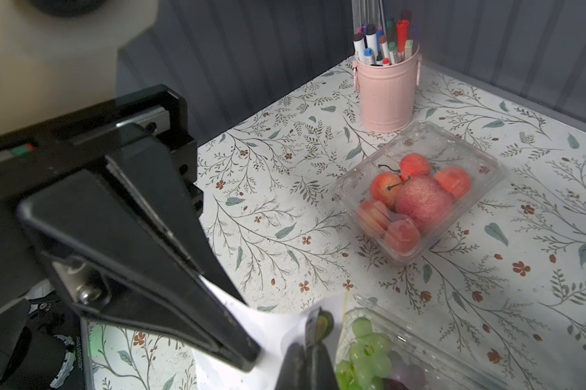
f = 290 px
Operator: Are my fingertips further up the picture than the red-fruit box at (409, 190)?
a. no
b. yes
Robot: a. no
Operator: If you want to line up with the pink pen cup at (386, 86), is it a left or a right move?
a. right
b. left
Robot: a. right
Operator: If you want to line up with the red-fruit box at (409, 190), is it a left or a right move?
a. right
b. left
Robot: a. right
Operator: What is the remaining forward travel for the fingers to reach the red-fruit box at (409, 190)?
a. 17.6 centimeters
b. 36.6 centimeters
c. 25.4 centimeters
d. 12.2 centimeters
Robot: c. 25.4 centimeters
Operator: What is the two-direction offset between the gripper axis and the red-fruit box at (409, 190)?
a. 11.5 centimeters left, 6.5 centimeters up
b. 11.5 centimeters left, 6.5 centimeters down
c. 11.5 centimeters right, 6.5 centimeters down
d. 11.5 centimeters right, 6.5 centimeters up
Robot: c. 11.5 centimeters right, 6.5 centimeters down
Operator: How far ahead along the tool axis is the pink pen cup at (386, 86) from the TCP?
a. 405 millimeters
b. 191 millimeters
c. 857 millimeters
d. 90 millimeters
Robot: a. 405 millimeters
